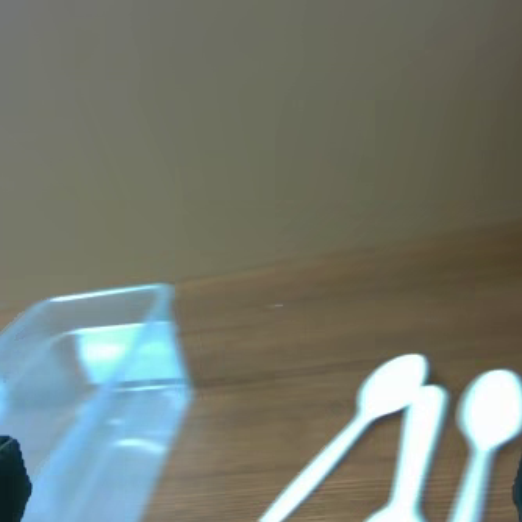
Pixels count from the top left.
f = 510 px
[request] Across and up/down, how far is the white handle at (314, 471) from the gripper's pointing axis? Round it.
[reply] Shift 0.03 meters right and 0.18 meters down.
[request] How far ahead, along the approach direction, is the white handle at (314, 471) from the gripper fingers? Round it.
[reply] 0.18 meters more.
